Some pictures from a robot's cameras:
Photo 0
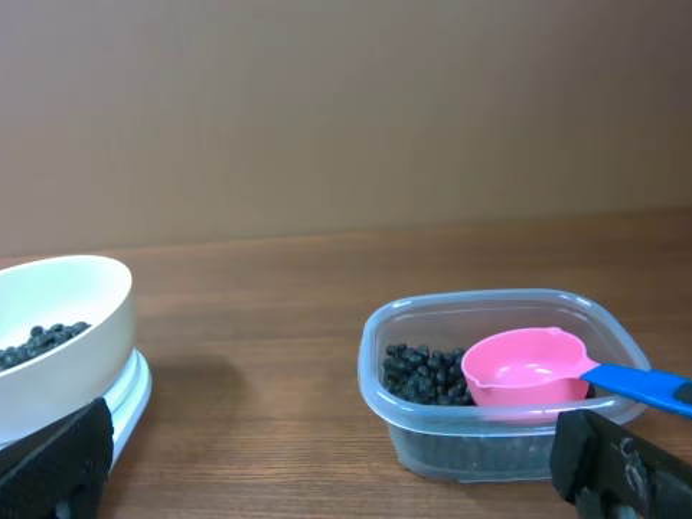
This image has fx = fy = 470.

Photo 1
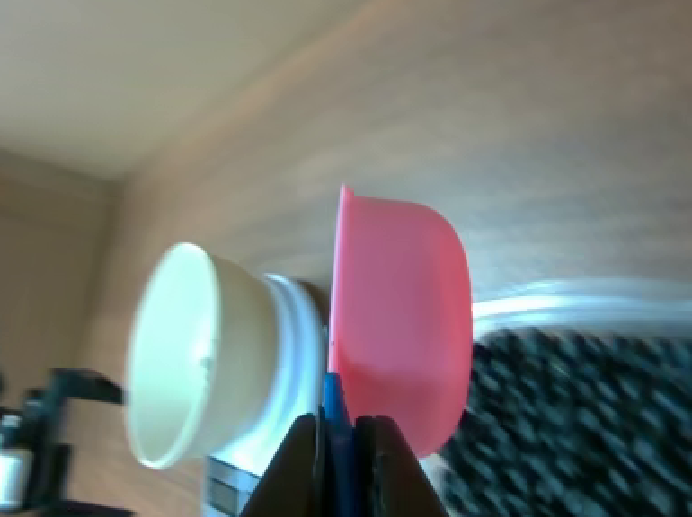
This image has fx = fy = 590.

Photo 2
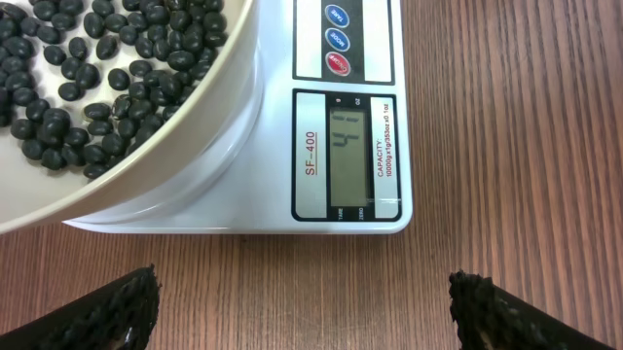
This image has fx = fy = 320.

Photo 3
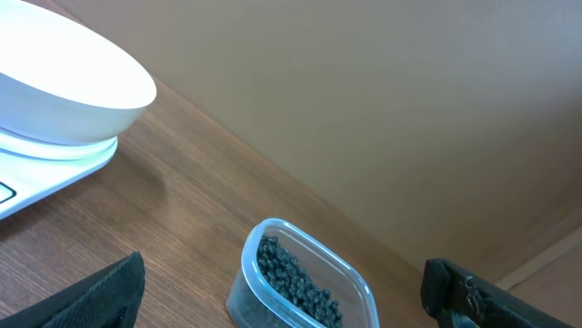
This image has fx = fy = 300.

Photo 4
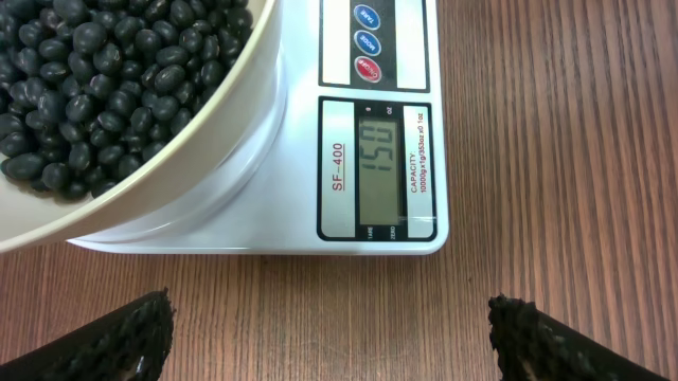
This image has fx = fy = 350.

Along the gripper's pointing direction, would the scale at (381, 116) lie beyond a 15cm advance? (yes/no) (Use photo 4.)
No.
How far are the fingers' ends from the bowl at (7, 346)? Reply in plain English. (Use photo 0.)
The gap is 39.3cm.
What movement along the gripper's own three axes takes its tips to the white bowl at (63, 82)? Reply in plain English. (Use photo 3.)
25.7cm to the left, 1.7cm up and 26.6cm forward in the hand's frame.
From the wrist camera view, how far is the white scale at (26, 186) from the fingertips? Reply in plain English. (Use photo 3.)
25.7cm from the fingertips.
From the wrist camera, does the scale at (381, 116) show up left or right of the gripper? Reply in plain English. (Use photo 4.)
The answer is right.
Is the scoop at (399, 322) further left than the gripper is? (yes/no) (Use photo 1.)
No.
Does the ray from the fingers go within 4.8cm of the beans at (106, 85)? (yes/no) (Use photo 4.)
No.
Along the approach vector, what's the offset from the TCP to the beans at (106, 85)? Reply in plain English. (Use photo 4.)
5.5cm from the fingertips.
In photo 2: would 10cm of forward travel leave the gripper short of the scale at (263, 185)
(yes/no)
No.
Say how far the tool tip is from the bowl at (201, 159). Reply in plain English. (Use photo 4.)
The fingertips are 5.5cm from the bowl at (201, 159).
